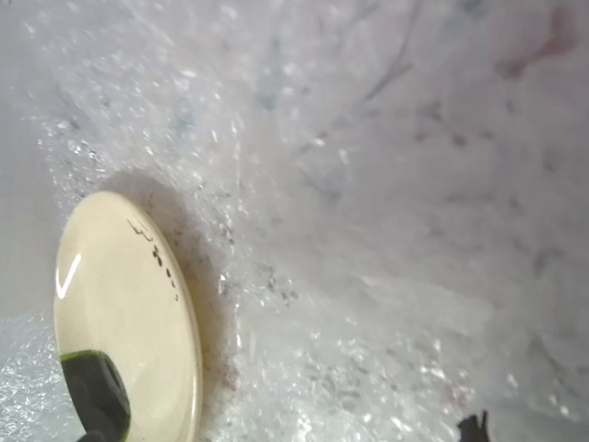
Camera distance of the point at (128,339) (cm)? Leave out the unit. 22.3
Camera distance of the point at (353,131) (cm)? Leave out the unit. 13.4
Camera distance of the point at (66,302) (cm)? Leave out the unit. 26.0
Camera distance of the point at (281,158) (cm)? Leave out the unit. 15.3
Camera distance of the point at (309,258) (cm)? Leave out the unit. 14.7
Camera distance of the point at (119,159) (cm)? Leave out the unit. 22.6
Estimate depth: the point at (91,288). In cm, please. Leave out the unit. 24.4
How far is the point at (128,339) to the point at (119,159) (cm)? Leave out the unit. 10.1
